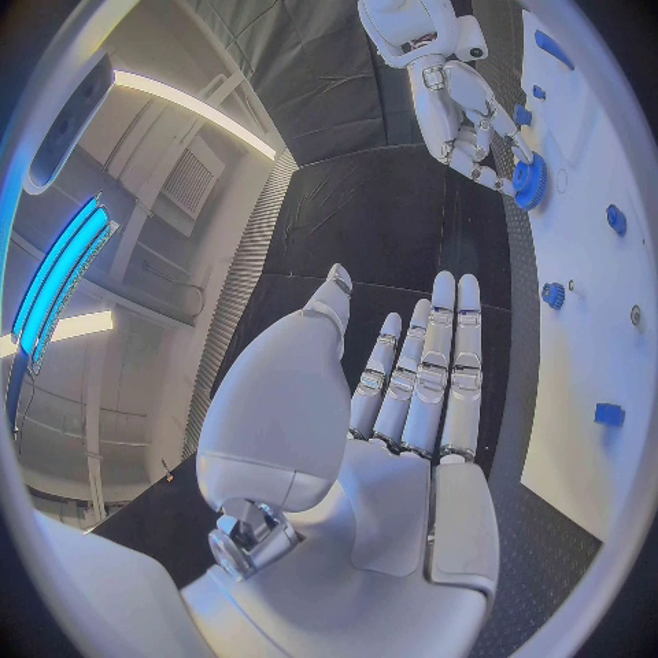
What's the camera depth reading for point (180, 283), in feet? Just the number.
Answer:
4.4
What's the camera depth reading for point (387, 214), in feet? Just the number.
Answer:
2.3
What's the camera depth reading for point (203, 177), in feet? Just the number.
Answer:
4.5
